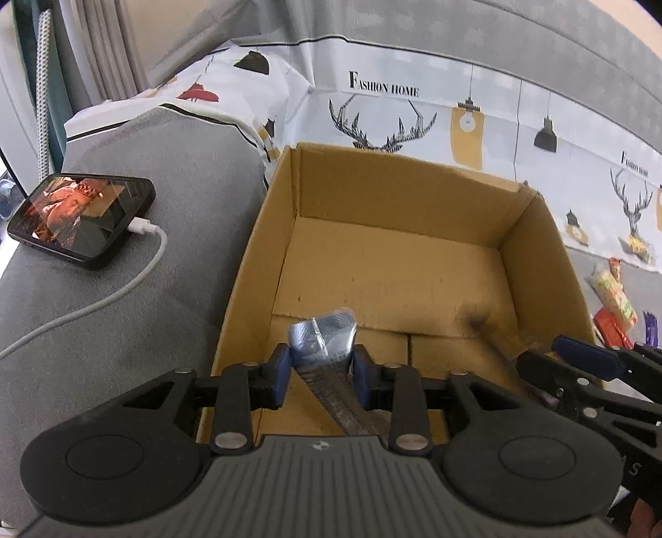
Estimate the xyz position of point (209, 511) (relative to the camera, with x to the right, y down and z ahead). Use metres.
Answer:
(-0.020, 0.040, 0.039)

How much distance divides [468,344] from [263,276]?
213mm

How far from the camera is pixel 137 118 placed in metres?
0.244

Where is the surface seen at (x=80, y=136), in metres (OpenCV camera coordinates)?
(-0.285, -0.165, 0.246)

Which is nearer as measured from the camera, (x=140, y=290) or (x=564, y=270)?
(x=140, y=290)

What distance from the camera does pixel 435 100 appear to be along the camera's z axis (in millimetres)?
437

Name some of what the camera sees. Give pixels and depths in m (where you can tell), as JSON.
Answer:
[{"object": "open cardboard box", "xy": [533, 231], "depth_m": 0.288}, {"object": "phone", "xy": [83, 215], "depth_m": 0.170}, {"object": "silver-blue snack packet", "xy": [323, 335], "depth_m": 0.146}, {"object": "white charging cable", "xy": [105, 302]}]

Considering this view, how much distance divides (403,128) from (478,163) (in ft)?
0.470

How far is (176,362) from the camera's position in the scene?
188 mm

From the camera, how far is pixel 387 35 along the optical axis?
0.382m

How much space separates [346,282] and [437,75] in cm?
39.4

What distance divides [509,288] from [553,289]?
7.8 cm

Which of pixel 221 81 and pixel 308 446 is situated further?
pixel 221 81

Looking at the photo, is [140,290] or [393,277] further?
[393,277]

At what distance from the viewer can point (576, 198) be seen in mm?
446

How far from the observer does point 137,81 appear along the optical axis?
61.0cm

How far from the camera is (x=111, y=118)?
0.250 metres

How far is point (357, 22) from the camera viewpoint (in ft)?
1.217
